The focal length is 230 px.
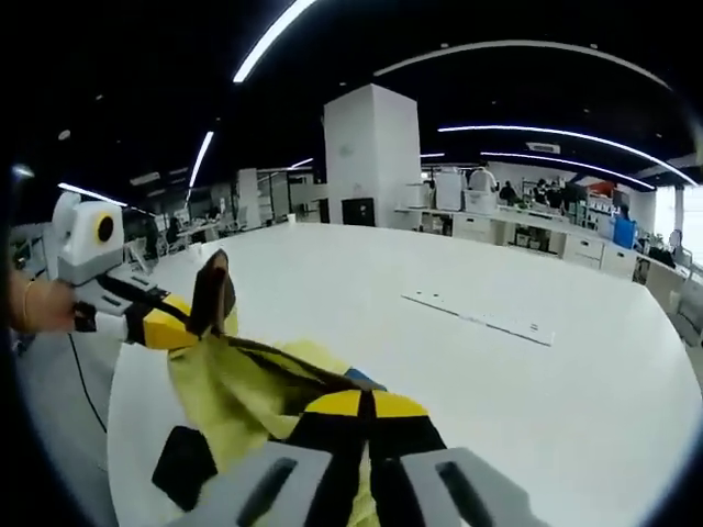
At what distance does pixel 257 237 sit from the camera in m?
1.272

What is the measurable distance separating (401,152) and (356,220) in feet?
3.475

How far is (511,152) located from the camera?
4.378m

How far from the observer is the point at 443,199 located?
2.088 metres

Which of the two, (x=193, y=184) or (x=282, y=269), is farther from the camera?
(x=193, y=184)

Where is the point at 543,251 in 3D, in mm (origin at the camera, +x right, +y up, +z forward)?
(3269, 555, 3239)

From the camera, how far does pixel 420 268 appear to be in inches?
23.74

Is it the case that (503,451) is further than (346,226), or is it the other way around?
(346,226)

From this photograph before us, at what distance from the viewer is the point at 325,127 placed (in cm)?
267.6

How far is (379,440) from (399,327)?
29.0 cm

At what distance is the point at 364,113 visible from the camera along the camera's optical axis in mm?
2205

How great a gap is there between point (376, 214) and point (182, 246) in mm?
4287

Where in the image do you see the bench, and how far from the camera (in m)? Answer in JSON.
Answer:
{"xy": [483, 318], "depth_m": 0.355}

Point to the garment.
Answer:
[254,384]

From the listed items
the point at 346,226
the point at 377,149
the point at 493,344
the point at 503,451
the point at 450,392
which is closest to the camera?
the point at 503,451

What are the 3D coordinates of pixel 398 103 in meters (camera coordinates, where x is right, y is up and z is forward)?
(0.453, 2.294, 2.289)

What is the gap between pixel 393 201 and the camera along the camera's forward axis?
2.598 metres

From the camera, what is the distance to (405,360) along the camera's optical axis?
281 mm

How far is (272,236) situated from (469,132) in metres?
5.292
